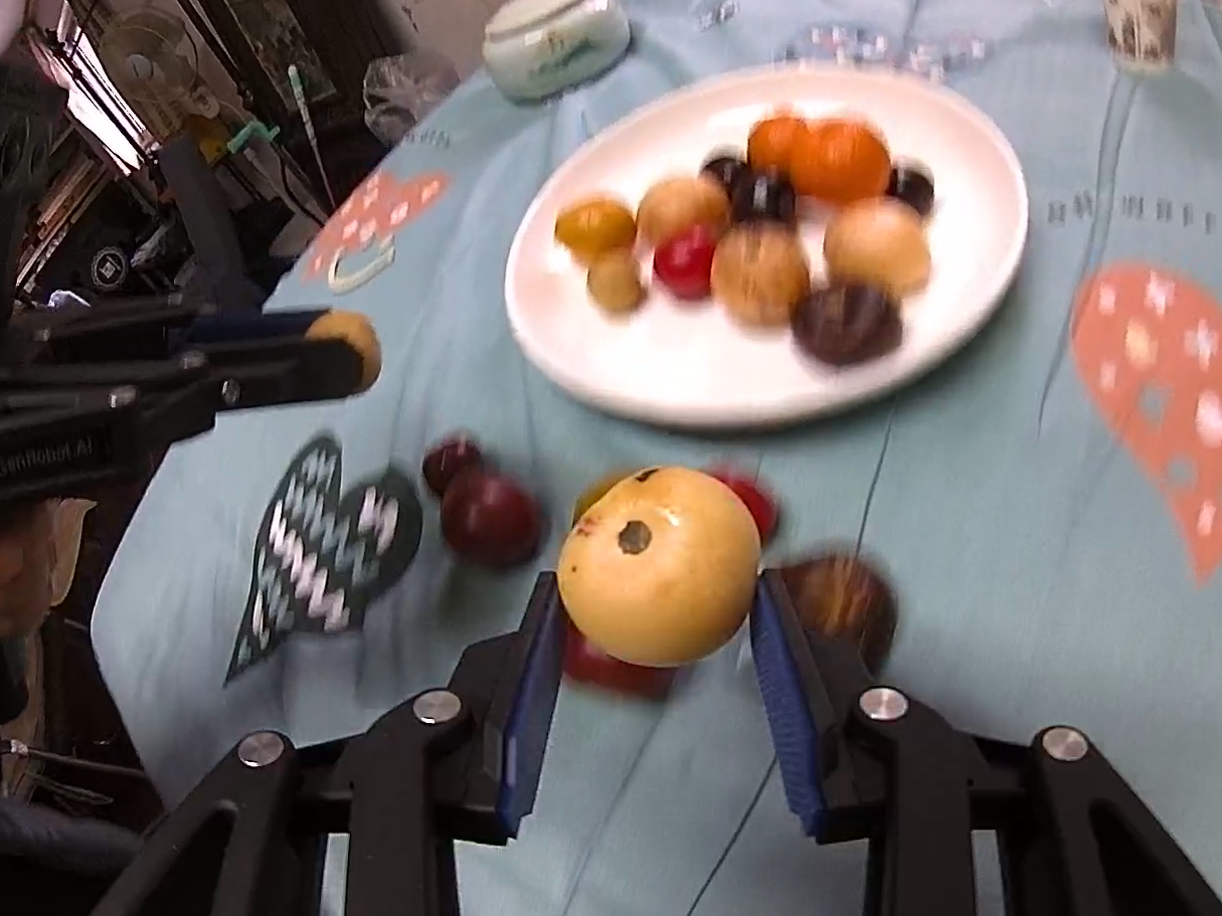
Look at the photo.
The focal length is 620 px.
The span of the pale spotted fruit @ <662, 558> from edge to edge is 3.7 cm.
The vector from the pale spotted fruit @ <662, 558> to the red tomato @ <684, 258> has a length of 19.0 cm.
Of the pale spotted fruit @ <662, 558> and the red tomato @ <684, 258>, the lower depth value goes to the pale spotted fruit.
